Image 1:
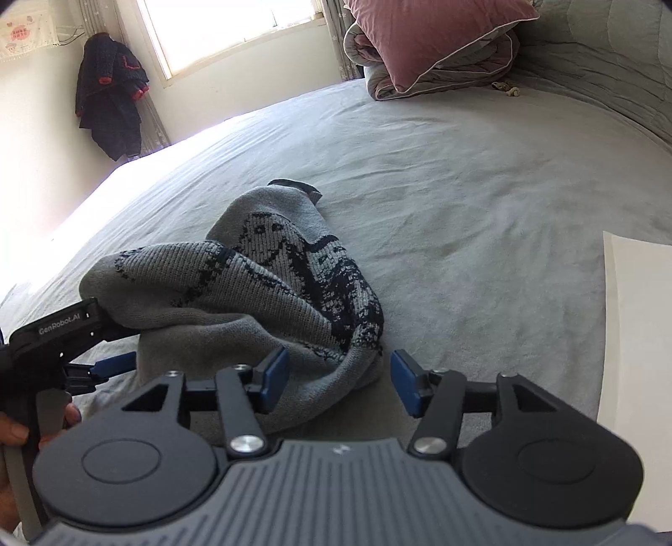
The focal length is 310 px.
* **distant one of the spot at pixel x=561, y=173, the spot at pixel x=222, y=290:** the spot at pixel x=561, y=173
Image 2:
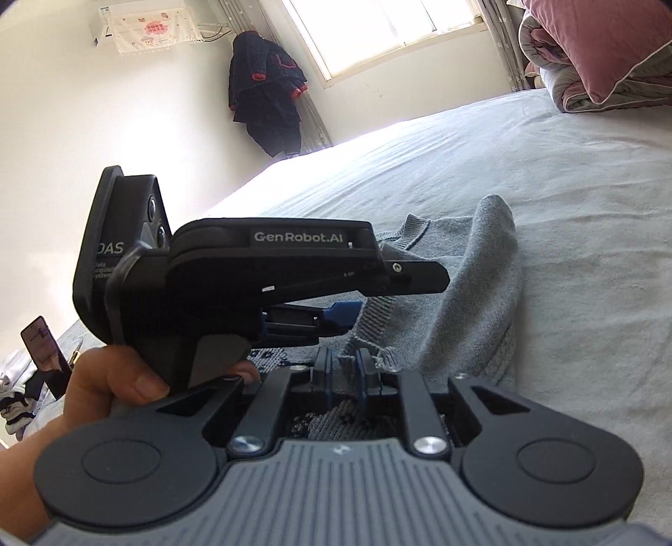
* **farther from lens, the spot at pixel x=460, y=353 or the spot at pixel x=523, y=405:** the spot at pixel x=460, y=353
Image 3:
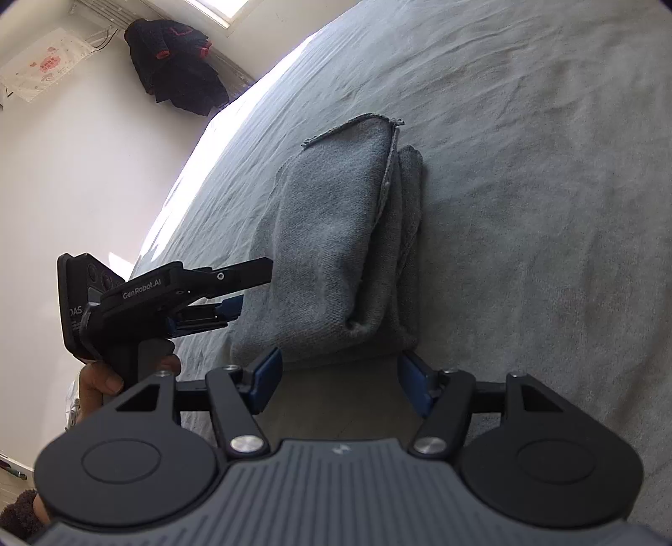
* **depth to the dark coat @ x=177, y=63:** 170.6 cm
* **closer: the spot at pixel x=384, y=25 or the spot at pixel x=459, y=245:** the spot at pixel x=459, y=245
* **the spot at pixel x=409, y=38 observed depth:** 38.2 cm
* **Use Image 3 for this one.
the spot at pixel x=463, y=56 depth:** 26.2 cm
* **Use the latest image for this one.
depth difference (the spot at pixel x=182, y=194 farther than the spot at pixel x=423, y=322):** 86.4 cm
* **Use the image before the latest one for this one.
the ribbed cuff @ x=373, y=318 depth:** 19.8 cm
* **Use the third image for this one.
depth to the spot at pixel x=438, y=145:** 22.9 cm
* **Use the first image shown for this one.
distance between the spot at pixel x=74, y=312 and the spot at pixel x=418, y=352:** 23.5 cm
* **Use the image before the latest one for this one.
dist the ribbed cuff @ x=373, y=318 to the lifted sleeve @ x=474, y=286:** 6.8 cm
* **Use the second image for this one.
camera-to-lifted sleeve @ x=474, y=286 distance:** 16.3 cm
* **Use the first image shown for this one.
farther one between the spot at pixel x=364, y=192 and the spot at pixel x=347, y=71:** the spot at pixel x=347, y=71
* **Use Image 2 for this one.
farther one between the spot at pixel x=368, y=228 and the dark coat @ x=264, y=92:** the dark coat @ x=264, y=92
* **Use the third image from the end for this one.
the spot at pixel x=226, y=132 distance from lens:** 107.0 cm
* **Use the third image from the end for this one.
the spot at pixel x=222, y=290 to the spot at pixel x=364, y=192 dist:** 25.3 cm
